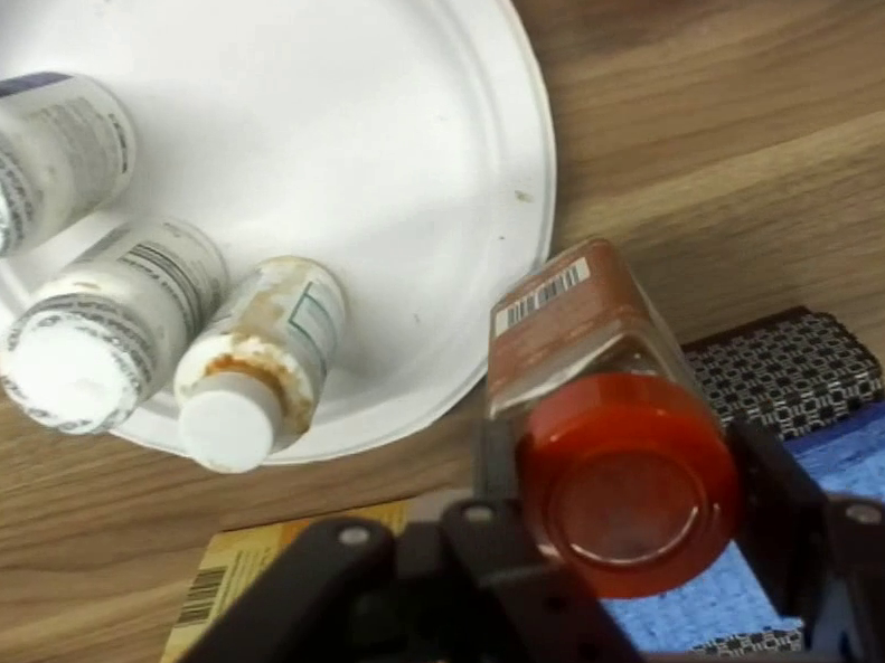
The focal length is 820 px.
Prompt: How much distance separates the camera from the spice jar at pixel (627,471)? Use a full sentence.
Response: The image puts the spice jar at pixel (627,471) at a depth of 0.149 meters.

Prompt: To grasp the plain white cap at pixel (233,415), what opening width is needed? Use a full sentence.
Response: The real-world width of the plain white cap at pixel (233,415) is close to 0.028 meters.

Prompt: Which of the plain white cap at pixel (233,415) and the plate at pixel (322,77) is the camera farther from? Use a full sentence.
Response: Between the plain white cap at pixel (233,415) and the plate at pixel (322,77), the one lying at greater depth is the plate.

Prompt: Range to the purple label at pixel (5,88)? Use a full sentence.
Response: The camera is separated from the purple label at pixel (5,88) by 0.236 meters.

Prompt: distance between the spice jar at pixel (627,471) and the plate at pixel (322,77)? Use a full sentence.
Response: A string stretched from the spice jar at pixel (627,471) to the plate at pixel (322,77) would measure 0.187 meters.

